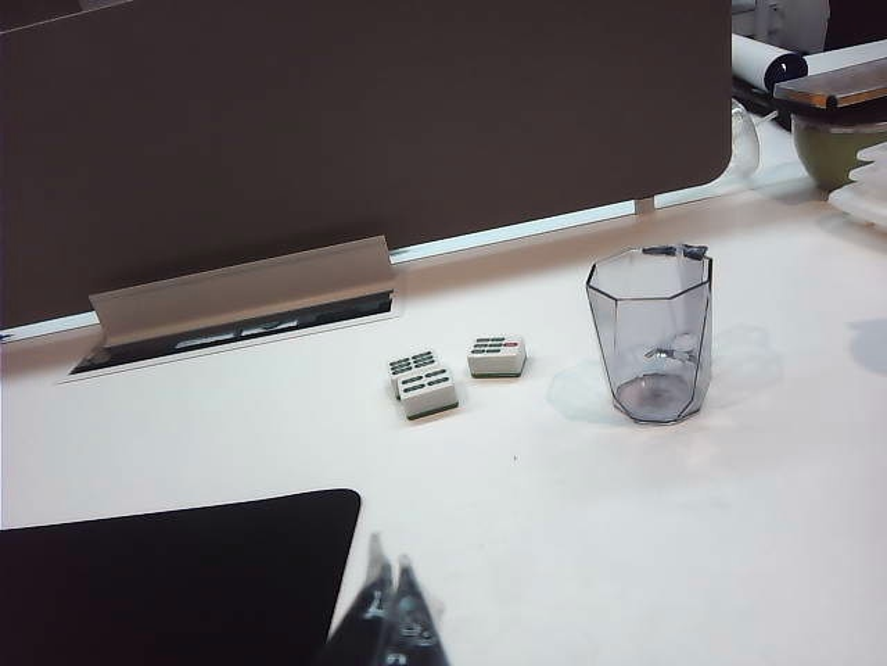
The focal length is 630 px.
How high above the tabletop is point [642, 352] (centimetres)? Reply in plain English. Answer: Its height is 6.1 cm.
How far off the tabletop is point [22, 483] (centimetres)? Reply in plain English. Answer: Its height is 0.0 cm.
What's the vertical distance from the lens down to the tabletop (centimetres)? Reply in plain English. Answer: The camera is at 28.9 cm.
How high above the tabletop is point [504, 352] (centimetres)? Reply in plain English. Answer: Its height is 2.2 cm.
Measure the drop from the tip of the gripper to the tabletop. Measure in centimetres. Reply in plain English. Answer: The drop is 21.4 cm.
